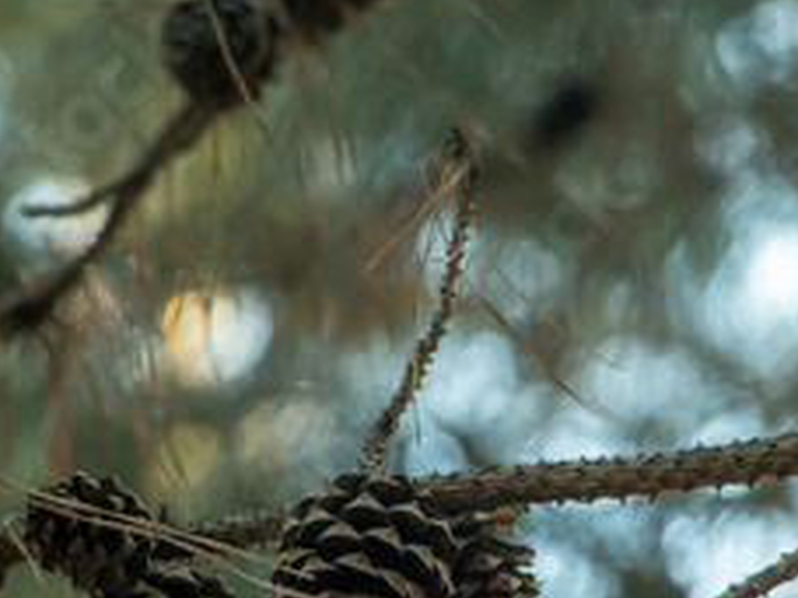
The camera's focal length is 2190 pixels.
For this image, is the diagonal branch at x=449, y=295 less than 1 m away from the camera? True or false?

True.

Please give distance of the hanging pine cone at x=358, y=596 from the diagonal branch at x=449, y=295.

Roughly 0.115 m.

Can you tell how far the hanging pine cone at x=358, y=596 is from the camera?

Roughly 0.586 m.

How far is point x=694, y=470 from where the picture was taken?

Roughly 0.572 m.

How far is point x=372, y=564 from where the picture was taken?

Roughly 0.590 m.

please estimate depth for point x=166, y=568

Roughly 0.621 m.

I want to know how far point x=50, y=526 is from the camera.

Roughly 0.599 m.

